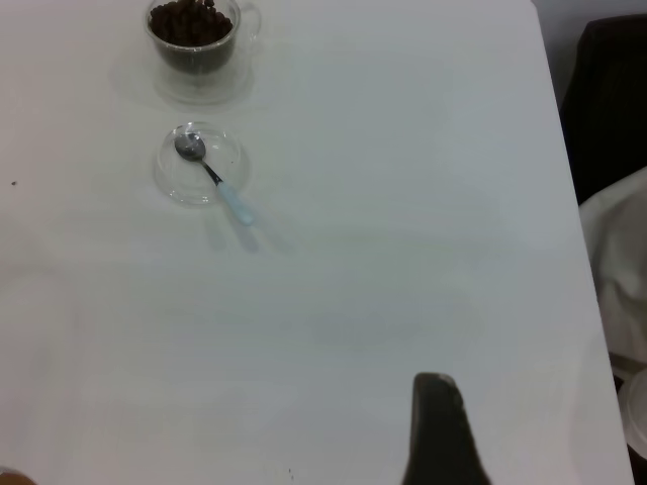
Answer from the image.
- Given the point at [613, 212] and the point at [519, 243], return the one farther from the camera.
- the point at [613, 212]
